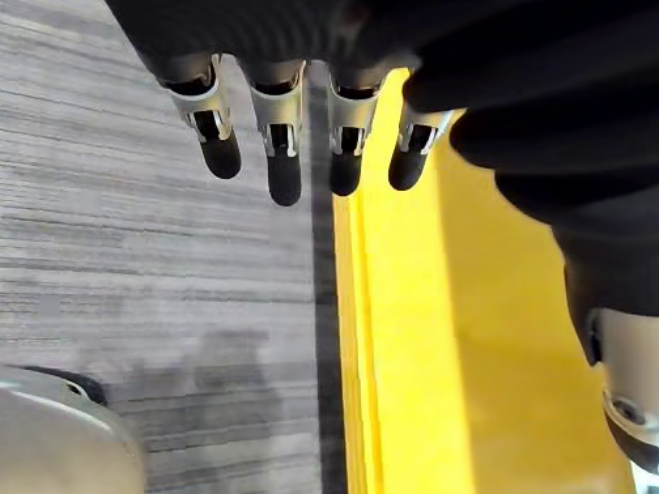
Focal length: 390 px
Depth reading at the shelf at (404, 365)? 45.8 cm
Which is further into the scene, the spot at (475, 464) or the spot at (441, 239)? the spot at (441, 239)
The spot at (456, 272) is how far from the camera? 52.3 cm
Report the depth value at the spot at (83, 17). 64.2 cm
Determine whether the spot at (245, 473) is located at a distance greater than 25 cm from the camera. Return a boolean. true
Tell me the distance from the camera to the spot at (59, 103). 59.6 cm
